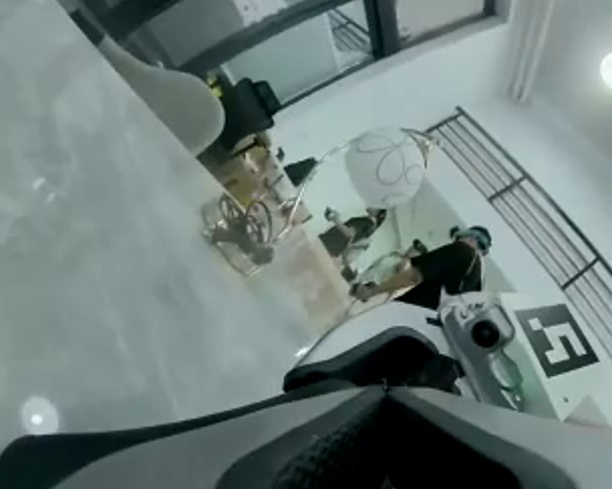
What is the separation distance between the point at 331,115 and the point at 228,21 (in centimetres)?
151.2

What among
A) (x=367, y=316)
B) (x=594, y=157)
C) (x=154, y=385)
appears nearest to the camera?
(x=367, y=316)

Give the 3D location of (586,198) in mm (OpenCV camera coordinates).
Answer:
(3673, -630, 2936)

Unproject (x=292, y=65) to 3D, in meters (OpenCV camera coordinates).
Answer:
(-0.211, -1.963, 3.117)

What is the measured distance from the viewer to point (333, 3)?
263.2cm

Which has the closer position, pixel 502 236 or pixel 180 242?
pixel 180 242

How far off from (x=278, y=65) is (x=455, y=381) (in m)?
3.56

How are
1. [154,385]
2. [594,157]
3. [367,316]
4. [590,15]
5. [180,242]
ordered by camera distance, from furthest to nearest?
[594,157]
[590,15]
[180,242]
[154,385]
[367,316]

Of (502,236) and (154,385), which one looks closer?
(154,385)

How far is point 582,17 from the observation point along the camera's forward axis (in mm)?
2239

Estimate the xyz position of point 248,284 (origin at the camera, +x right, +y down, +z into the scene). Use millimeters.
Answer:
(-96, 66, 514)

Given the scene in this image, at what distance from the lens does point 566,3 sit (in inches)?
91.53

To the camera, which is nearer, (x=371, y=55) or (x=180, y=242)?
(x=180, y=242)

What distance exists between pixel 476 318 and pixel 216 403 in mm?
231

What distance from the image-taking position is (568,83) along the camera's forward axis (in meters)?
3.01

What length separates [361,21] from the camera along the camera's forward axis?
2.91m

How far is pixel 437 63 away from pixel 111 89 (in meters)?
4.04

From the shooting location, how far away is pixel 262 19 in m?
2.61

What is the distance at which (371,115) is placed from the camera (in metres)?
3.64

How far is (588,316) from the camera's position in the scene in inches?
98.22

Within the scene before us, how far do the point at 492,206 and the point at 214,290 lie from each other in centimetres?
392.7

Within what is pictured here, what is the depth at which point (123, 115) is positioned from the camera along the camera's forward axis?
38.8 cm

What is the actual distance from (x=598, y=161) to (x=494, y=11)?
106.66 inches
